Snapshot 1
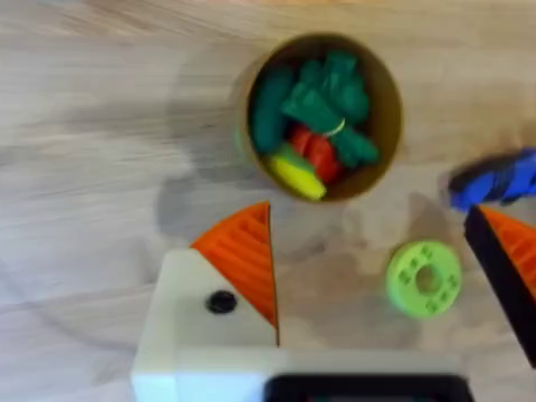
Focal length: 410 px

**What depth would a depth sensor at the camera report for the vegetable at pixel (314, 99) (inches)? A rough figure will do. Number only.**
13

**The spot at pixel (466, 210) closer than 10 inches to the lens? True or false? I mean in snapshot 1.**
false

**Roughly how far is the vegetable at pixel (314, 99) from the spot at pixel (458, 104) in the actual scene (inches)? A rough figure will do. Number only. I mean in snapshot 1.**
9

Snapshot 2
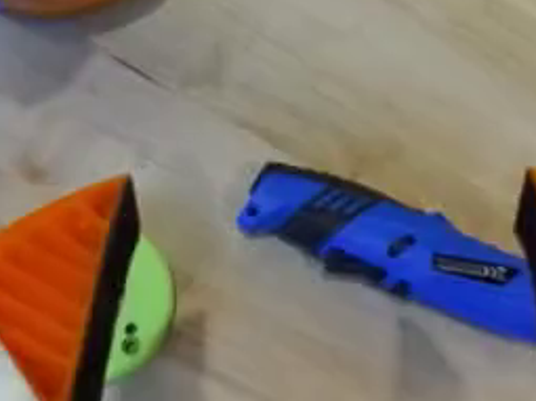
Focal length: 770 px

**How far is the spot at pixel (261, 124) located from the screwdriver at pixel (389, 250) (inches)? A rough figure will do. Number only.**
4

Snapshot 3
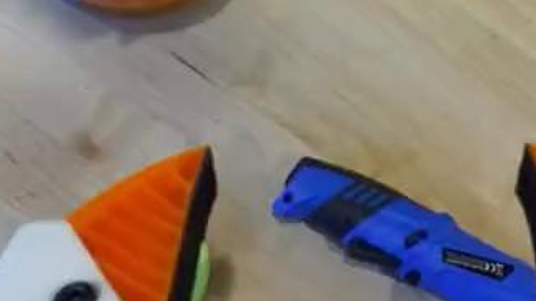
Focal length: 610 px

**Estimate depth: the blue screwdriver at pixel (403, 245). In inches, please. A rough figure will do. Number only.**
15

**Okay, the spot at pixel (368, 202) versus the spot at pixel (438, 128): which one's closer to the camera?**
spot at pixel (368, 202)

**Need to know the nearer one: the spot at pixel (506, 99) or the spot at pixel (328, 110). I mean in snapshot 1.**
spot at pixel (328, 110)

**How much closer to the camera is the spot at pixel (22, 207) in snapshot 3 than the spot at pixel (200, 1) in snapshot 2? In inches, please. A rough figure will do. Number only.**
4

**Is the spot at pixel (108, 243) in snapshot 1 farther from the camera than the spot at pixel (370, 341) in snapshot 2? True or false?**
false

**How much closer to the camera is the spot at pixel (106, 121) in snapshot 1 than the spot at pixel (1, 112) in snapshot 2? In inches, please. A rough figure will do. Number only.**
3

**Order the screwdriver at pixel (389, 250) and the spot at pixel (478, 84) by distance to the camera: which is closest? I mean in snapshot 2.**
screwdriver at pixel (389, 250)

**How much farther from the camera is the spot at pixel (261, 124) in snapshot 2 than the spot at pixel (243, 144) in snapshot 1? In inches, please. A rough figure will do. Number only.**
4

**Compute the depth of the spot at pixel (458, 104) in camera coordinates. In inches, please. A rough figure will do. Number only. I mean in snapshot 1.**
18

